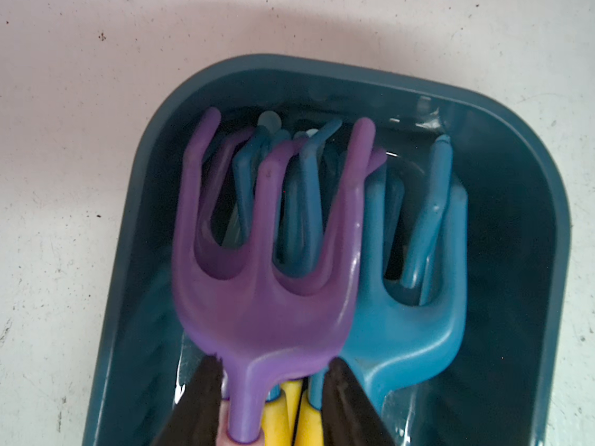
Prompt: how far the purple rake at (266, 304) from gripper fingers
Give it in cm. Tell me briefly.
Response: Around 3.6 centimeters to the purple rake at (266, 304).

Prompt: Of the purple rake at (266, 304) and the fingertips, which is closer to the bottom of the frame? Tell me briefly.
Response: The fingertips are closer to the bottom edge than the purple rake at (266, 304).

